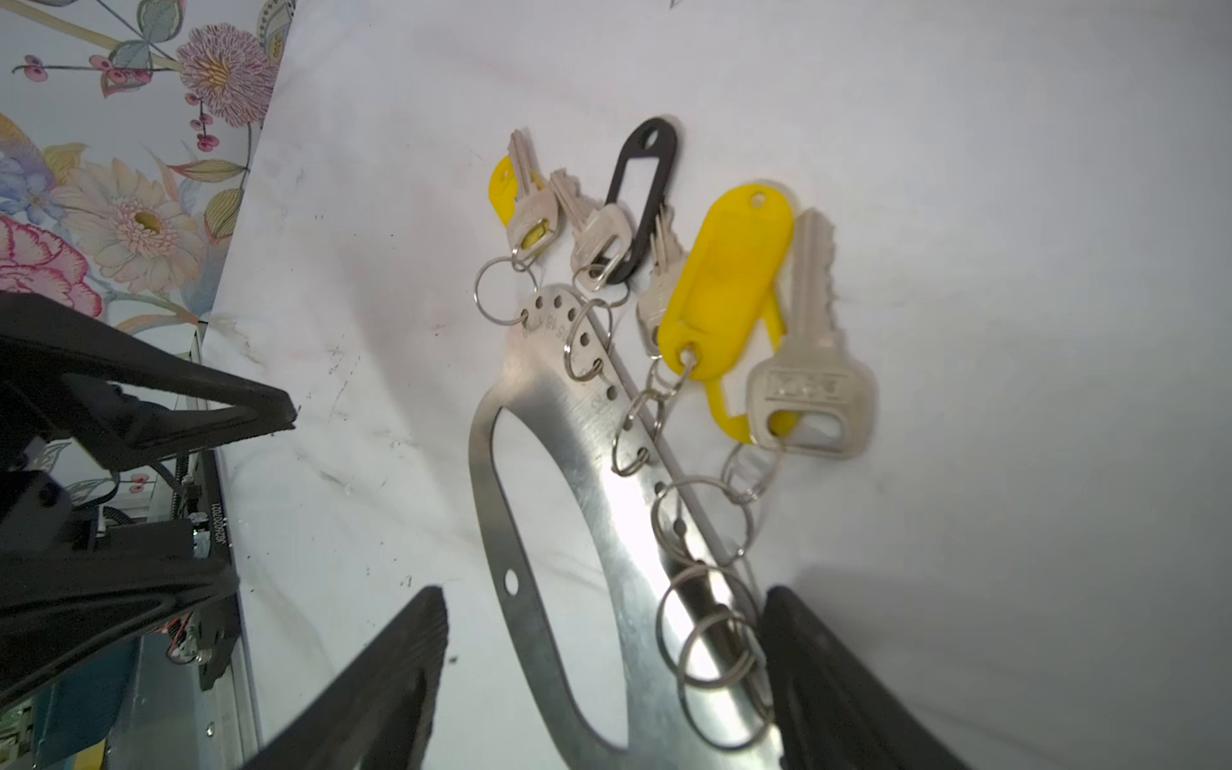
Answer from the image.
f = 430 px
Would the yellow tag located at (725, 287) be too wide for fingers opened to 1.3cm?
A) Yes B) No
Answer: A
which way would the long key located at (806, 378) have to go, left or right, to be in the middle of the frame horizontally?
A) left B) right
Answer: A
